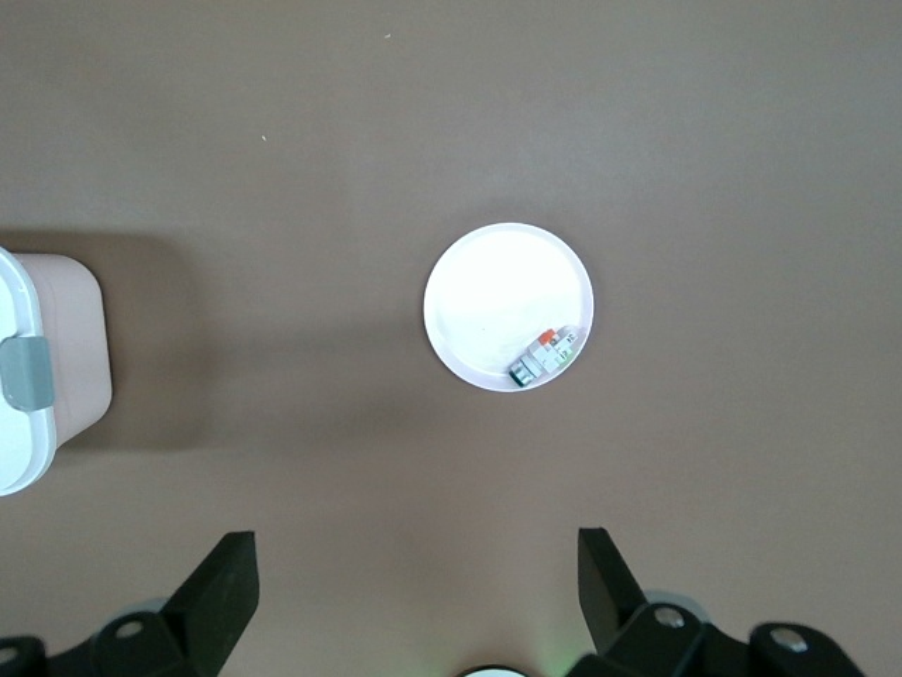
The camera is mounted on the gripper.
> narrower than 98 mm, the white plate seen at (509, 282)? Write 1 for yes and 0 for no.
0
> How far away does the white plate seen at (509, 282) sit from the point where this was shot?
It's roughly 60.0 cm from the lens.
